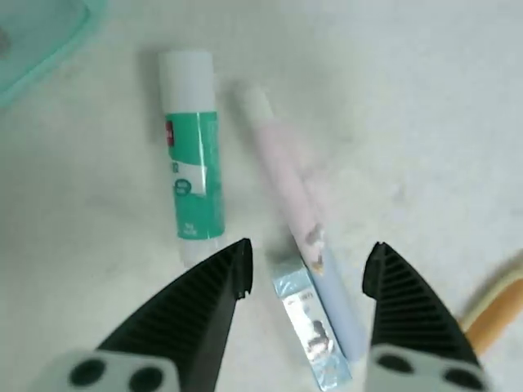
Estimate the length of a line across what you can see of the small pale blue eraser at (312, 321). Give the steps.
True size ≈ 1.6 cm
Opposite edges: (294, 330), (326, 315)
Apparent size = √((326 - 294)² + (330 - 315)²) = 35 px
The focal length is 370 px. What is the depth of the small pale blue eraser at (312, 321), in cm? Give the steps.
Depth = focal length · true size / apparent size = 370 · 1.6 / 35 = 16.9 cm
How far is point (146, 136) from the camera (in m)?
0.16
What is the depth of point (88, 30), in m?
0.15
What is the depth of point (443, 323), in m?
0.08
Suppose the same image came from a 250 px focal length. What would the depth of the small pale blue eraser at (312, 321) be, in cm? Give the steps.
Depth = focal length · true size / apparent size = 250 · 1.6 / 35 = 11.4 cm
